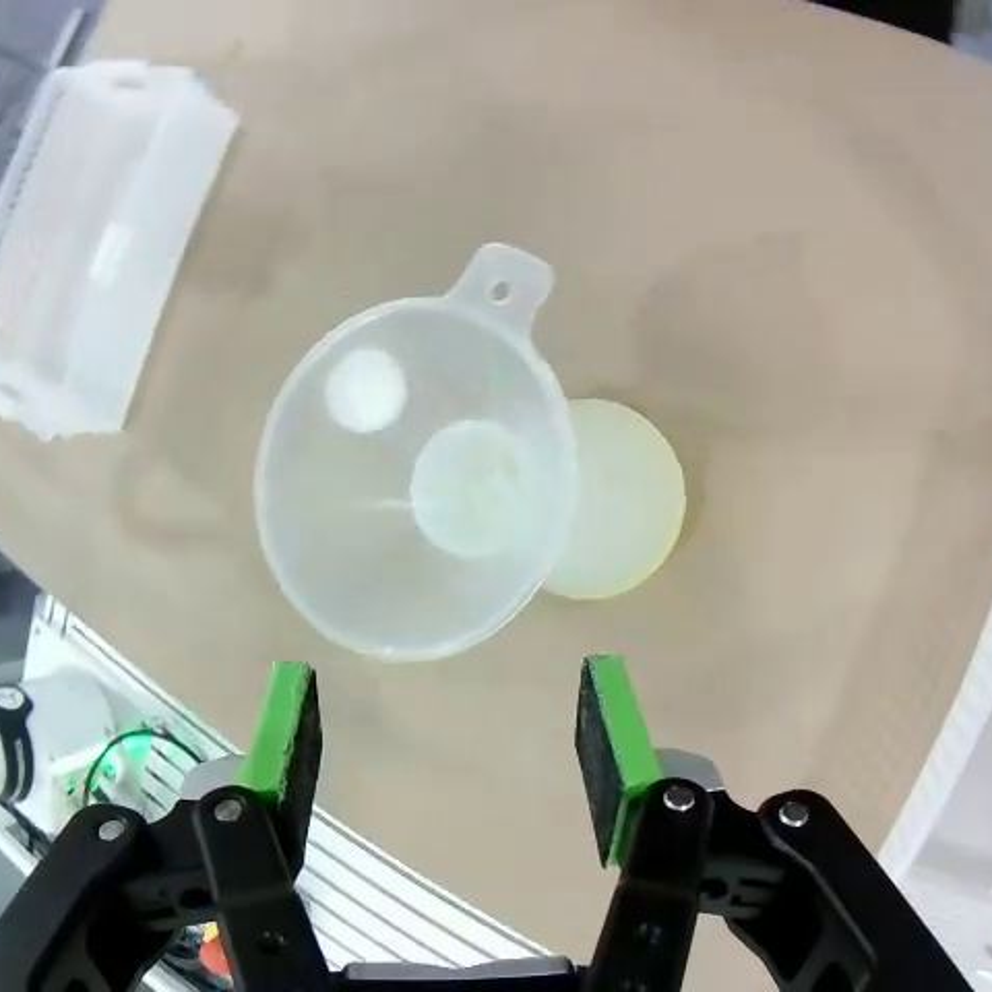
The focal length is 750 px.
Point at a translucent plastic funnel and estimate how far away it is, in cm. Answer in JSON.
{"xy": [418, 466], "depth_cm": 25.7}
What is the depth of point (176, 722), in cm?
73.1
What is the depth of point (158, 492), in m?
0.546
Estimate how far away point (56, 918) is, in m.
0.077
